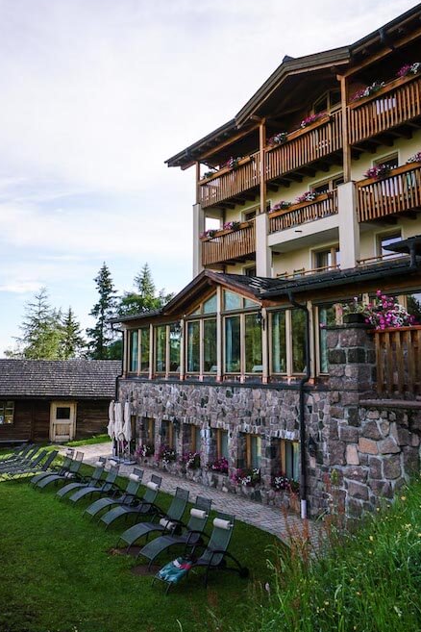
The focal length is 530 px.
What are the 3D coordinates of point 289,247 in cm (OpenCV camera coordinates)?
(260, -226, 1737)

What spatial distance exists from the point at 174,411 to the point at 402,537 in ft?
43.8

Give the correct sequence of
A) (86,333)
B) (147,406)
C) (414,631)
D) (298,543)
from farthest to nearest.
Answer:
(86,333)
(147,406)
(298,543)
(414,631)

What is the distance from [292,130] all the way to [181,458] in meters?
11.6

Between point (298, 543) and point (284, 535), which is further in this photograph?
point (284, 535)

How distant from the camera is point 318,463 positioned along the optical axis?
38.9 ft

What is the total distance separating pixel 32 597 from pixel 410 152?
42.5 ft

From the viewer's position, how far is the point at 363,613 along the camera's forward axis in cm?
363

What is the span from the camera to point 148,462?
742 inches

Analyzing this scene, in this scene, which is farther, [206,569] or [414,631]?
[206,569]

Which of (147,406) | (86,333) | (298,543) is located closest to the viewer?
(298,543)

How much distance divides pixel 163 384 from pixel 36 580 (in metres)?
10.3

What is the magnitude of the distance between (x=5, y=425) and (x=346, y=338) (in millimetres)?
21250

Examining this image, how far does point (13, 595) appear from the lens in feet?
24.8

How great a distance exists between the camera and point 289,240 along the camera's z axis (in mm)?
16361

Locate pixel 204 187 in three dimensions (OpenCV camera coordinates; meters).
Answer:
(-0.25, -5.11, 20.77)

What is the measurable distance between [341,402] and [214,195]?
43.4ft

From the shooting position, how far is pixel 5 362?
2738 cm

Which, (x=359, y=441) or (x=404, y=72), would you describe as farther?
(x=404, y=72)

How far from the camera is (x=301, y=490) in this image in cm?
1201

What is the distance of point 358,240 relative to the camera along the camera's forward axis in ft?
46.5

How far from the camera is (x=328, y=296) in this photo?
12.5 m

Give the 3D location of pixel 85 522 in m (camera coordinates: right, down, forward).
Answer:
(-2.65, 4.34, 11.43)
